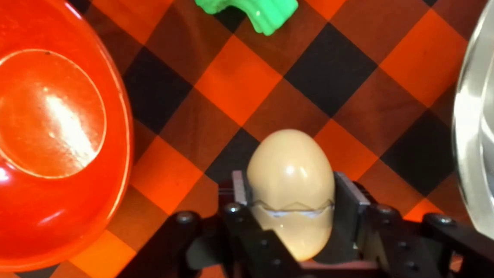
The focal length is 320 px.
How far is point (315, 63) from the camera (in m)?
0.193
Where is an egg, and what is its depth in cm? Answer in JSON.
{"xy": [290, 173], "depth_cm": 14.6}
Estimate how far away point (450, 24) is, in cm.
18.2
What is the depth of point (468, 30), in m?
0.182
